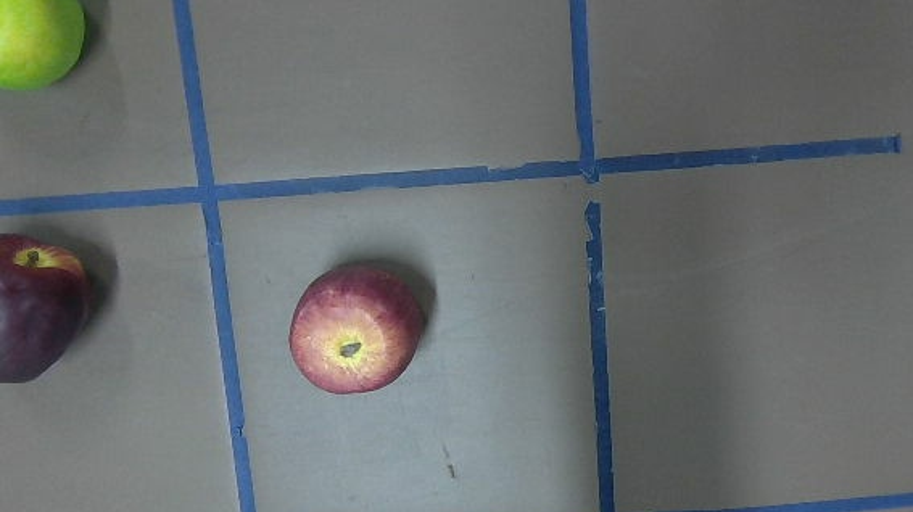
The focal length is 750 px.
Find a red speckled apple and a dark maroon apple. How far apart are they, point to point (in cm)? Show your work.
Red speckled apple: at (358, 329), depth ≈ 41.6 cm
Dark maroon apple: at (36, 308), depth ≈ 42.2 cm
Gap in the image plane ≈ 18.4 cm
Depth gap = 42.2 − 41.6 = 0.6 cm
Distance = √(gap in the image plane² + depth gap²) = √(18.4² + 0.6²) = 18.4 cm
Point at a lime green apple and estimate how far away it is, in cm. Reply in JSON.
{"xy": [33, 16], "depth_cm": 40.2}
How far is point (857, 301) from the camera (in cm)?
48.1
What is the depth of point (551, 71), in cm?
45.7
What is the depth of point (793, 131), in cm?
46.3
